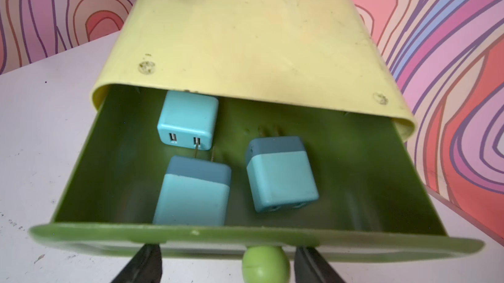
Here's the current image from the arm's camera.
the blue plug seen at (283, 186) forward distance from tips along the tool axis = 37 millimeters.
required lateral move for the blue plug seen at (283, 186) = Right.
